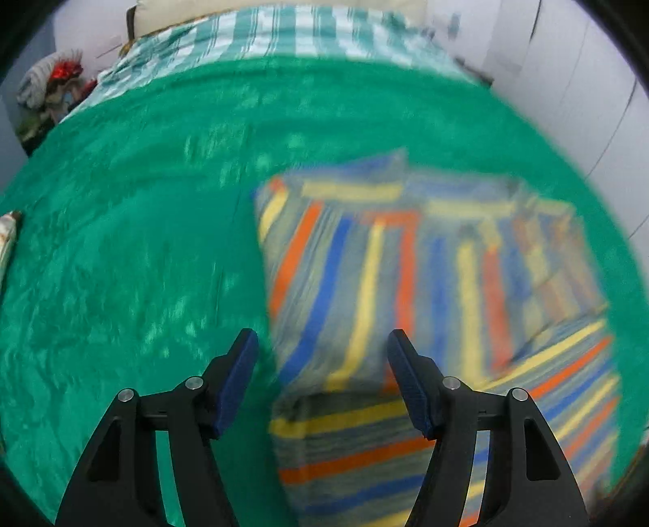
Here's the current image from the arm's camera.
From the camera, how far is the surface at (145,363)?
The depth is 13.0 cm.
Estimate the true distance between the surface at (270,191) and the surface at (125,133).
I'd say 35.2 cm.
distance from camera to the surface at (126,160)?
Roughly 24.1 cm from the viewpoint.
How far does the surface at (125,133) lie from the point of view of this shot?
Around 28.9 cm.
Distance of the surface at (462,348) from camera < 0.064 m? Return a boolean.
false
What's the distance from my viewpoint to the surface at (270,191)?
Around 20.8 cm.
